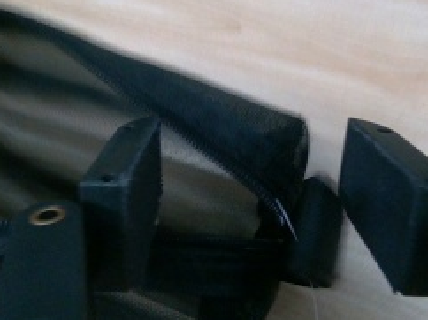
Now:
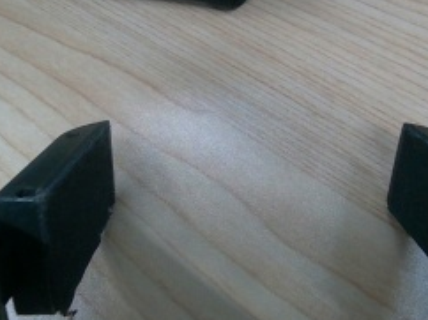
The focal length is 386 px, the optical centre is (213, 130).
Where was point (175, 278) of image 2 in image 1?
out of view
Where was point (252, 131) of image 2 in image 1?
out of view
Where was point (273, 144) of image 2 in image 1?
out of view
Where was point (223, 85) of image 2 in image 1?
out of view
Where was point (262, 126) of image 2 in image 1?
out of view
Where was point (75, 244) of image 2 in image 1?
on the gripper
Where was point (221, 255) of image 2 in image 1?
out of view
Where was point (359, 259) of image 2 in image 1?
out of view
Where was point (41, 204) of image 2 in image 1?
on the gripper
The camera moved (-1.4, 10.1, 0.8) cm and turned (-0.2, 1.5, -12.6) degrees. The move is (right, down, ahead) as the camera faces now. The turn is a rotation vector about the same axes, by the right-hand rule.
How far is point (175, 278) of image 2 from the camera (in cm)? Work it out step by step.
Same point in image 1: out of view, so can't triangulate
Depth by eye ~ 9.4 cm
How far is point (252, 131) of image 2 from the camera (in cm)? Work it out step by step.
Same point in image 1: out of view, so can't triangulate
Depth by eye ~ 11.3 cm
